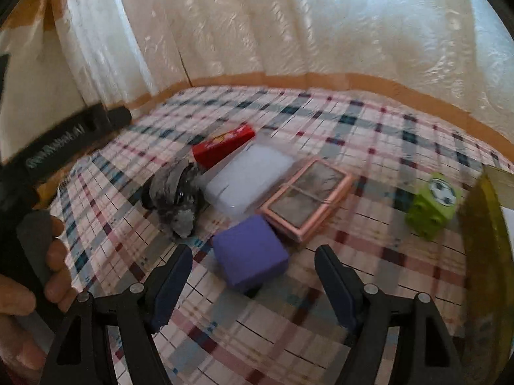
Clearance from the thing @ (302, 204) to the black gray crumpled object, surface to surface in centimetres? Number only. 5
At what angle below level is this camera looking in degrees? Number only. 47
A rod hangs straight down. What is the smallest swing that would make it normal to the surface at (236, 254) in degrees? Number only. 5
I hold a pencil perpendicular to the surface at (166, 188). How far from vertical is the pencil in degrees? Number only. 26
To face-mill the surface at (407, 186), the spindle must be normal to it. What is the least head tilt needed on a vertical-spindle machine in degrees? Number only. 0
